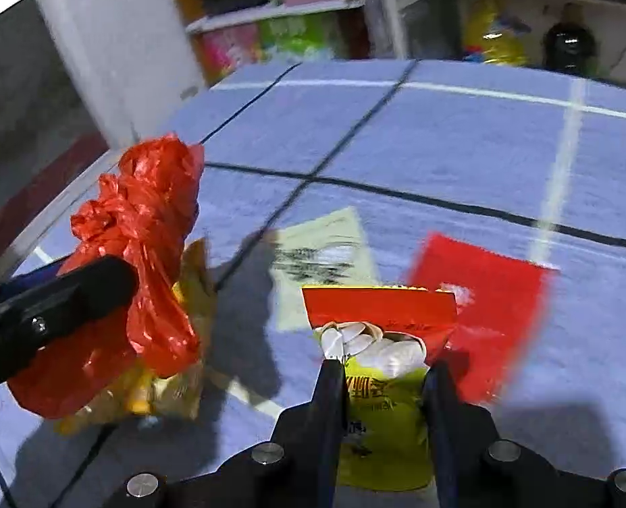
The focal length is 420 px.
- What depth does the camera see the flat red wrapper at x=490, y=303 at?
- Approx. 6.7 in
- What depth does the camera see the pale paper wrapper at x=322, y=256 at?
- Approx. 9.3 in
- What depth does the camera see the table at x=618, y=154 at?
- Approx. 9.0 in
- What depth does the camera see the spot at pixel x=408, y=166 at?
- Approx. 11.0 in
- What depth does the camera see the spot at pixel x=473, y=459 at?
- Approx. 2.8 in
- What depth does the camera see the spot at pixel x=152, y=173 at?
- Approx. 6.4 in
